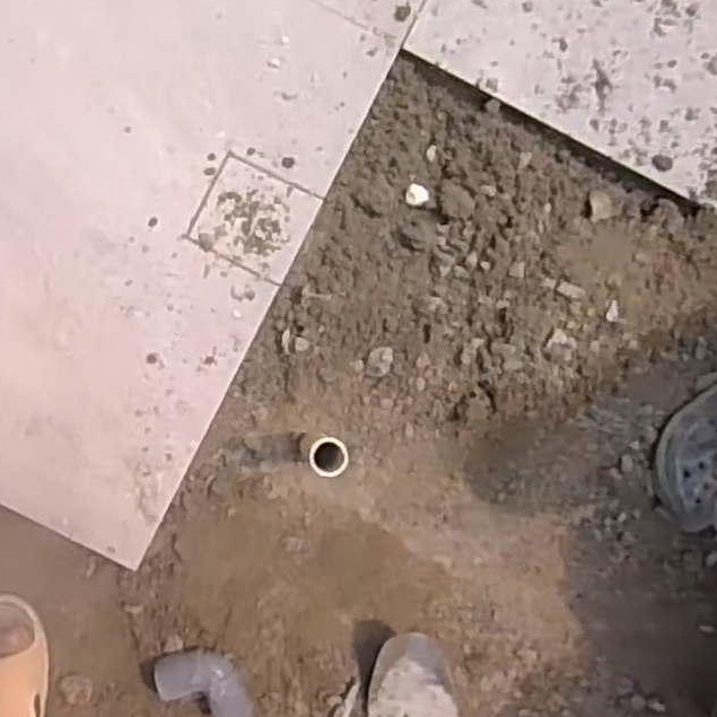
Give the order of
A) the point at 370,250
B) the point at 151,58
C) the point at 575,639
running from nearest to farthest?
the point at 151,58
the point at 370,250
the point at 575,639

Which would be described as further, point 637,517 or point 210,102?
point 637,517

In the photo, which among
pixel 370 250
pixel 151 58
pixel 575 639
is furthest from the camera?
pixel 575 639

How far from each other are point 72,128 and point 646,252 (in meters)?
0.596

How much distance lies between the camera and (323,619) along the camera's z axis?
940mm

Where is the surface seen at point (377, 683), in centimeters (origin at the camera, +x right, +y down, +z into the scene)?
(1.4, 32.2, 94.0)

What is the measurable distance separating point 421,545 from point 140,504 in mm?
312

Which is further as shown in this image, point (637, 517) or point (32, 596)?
point (637, 517)

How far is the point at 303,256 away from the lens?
35.47 inches

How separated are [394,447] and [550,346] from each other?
7.64 inches

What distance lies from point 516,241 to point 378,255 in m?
0.140

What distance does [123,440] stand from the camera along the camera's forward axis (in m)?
0.868

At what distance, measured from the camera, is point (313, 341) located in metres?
0.913

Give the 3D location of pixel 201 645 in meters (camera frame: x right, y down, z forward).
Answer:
(-0.161, 0.287, 0.916)

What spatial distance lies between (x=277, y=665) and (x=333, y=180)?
1.607ft

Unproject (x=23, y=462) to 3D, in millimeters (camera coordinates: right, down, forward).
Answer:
(-330, 102, 851)

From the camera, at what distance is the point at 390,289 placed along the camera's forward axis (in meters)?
0.939

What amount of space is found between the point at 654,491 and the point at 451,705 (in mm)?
303

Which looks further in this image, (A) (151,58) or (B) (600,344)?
(B) (600,344)

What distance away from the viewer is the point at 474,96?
36.98 inches

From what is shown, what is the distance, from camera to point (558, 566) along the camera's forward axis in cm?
101.3

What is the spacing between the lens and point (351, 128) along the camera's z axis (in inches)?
35.52

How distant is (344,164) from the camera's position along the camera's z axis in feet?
2.972
